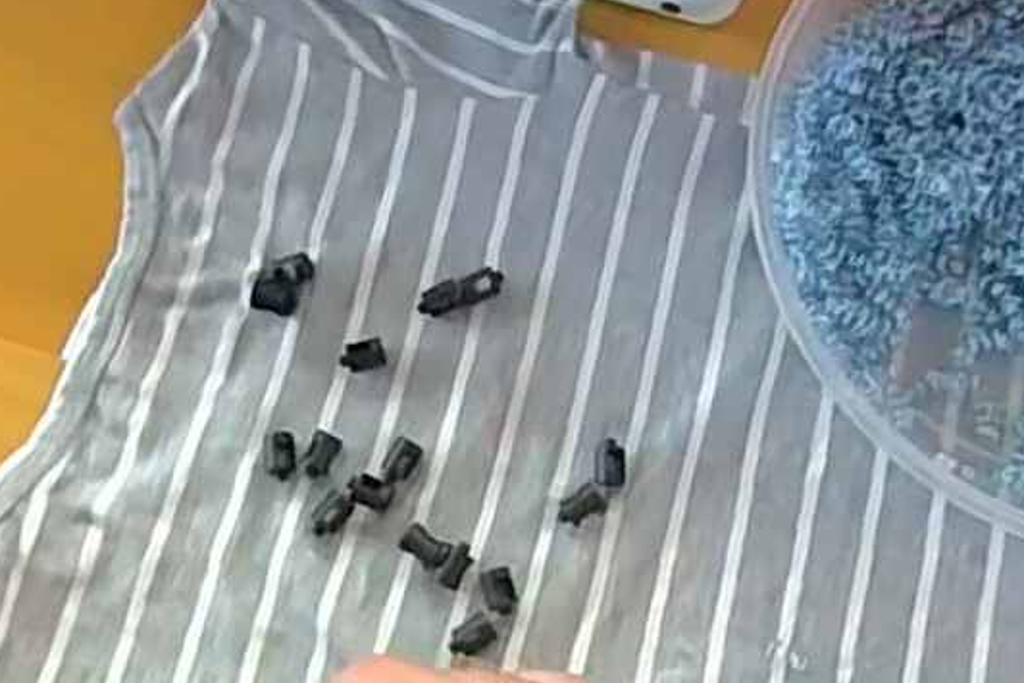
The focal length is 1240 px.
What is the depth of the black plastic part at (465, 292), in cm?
40.8
